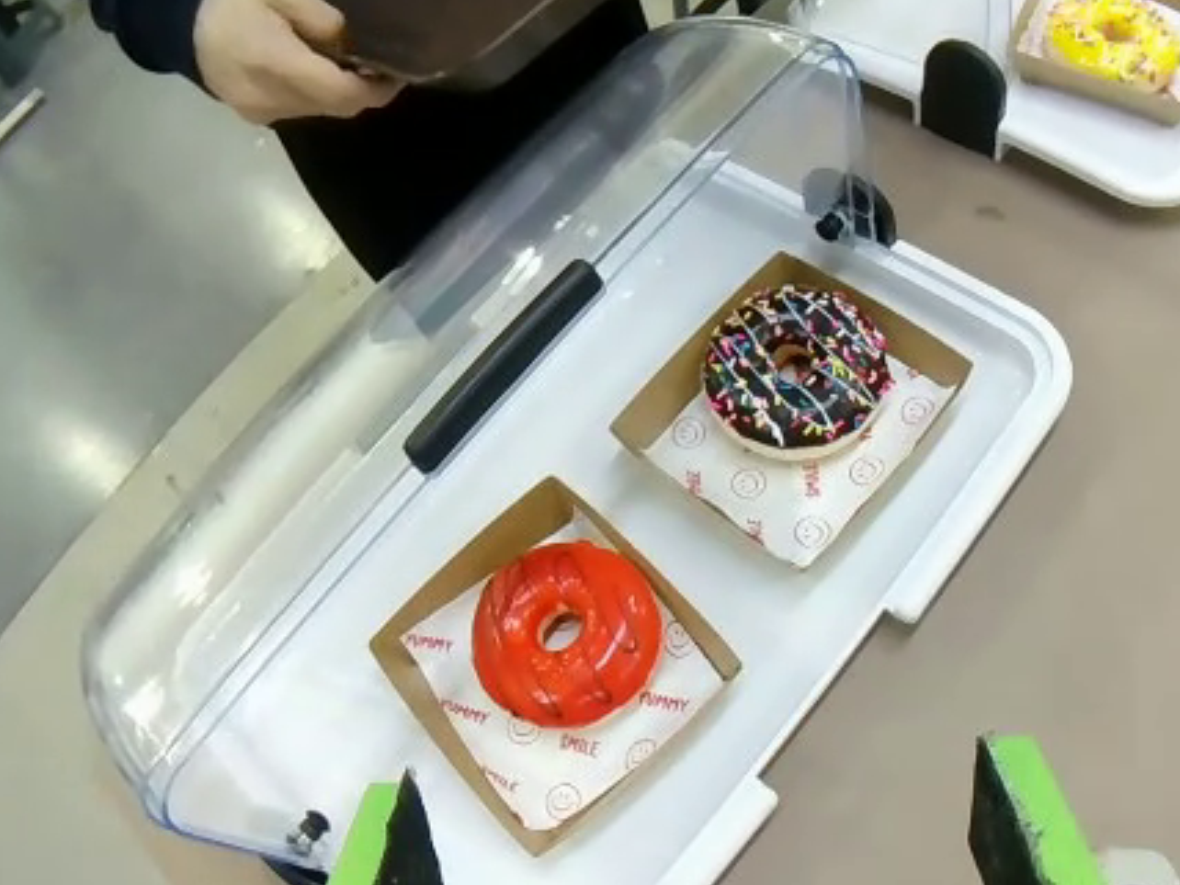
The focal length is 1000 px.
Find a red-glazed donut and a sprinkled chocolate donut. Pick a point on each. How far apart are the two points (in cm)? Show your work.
Red-glazed donut: pixel (583, 585), depth ~ 46.4 cm
Sprinkled chocolate donut: pixel (798, 376), depth ~ 51.9 cm
Gap across the image ~ 14.9 cm
Depth gap = 51.9 - 46.4 = 5.5 cm
Total distance = sqrt(gap across the image**2 + depth gap**2) = sqrt(14.9**2 + 5.5**2) = 15.9 cm
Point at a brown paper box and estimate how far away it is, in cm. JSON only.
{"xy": [552, 503], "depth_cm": 49.9}
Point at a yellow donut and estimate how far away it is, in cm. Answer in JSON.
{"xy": [1109, 34], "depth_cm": 57.4}
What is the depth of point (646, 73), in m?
0.410
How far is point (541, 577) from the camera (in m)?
0.470
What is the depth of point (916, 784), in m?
0.439
